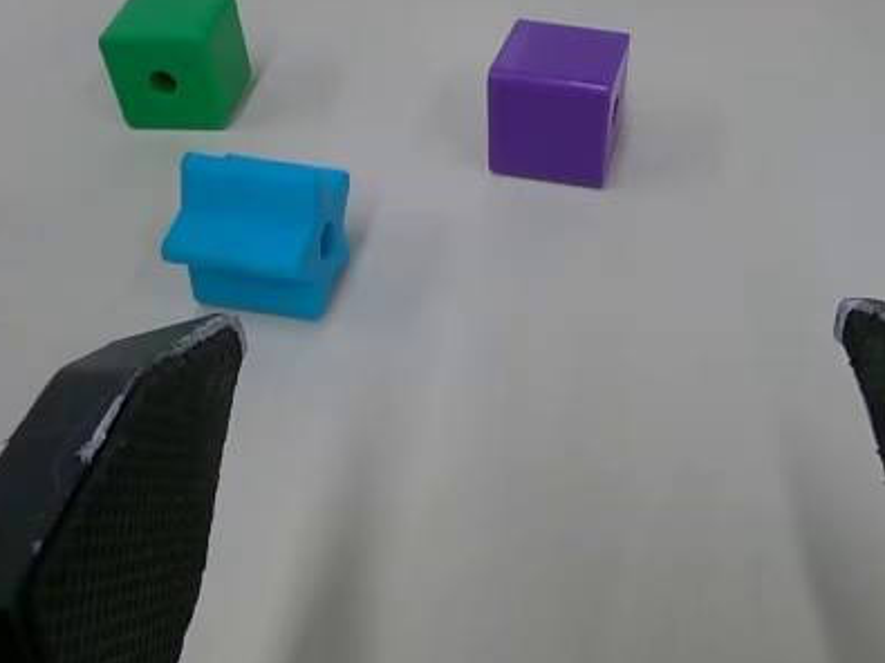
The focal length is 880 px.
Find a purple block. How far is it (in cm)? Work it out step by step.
Pixel: (559, 77)
Edge pixels: (544, 178), (565, 25)
Apparent size = √((565 − 544)² + (178 − 25)²) = 154 px
Actual size ≈ 3.6 cm
Distance from the camera = focal length × actual size ÷ apparent size = 880 × 3.6 ÷ 154 = 20.6 cm
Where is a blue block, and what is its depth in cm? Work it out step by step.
Pixel: (261, 234)
Edge pixels: (172, 223), (347, 248)
Apparent size = √((347 − 172)² + (248 − 223)²) = 177 px
Actual size ≈ 3.6 cm
Distance from the camera = focal length × actual size ÷ apparent size = 880 × 3.6 ÷ 177 = 17.9 cm
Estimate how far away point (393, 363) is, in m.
0.171
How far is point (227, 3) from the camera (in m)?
0.237
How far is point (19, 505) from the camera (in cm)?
6.2
